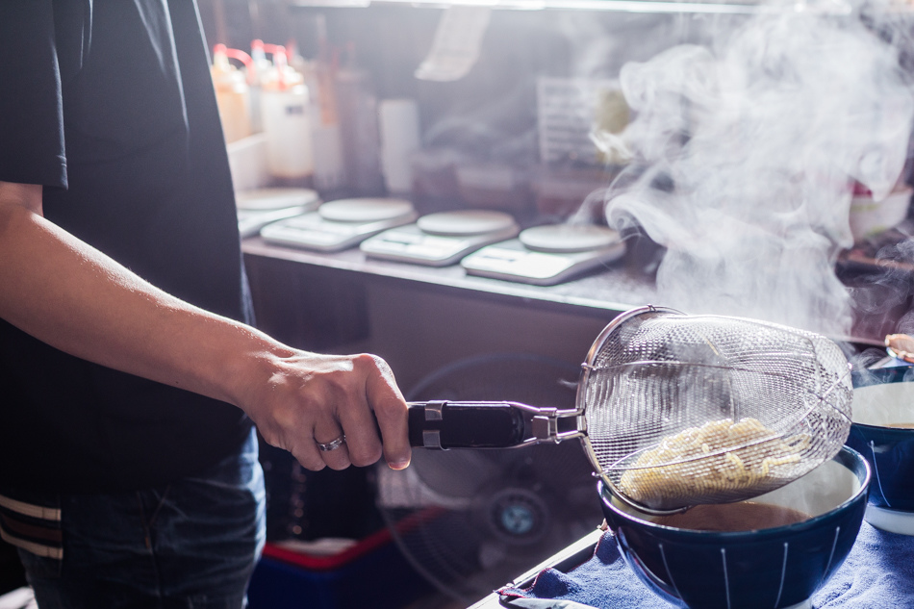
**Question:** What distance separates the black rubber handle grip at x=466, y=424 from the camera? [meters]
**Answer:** roughly 0.84 m

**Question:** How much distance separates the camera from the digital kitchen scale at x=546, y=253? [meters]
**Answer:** roughly 1.45 m

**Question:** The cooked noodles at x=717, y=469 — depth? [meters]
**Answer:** roughly 0.84 m

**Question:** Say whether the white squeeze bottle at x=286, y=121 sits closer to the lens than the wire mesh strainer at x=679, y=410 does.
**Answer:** no

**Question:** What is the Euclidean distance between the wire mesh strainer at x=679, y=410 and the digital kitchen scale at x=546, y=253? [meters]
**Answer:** roughly 0.56 m

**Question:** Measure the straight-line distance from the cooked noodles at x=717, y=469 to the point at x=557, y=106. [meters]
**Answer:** roughly 0.92 m

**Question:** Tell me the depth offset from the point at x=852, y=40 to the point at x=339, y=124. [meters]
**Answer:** roughly 0.50 m

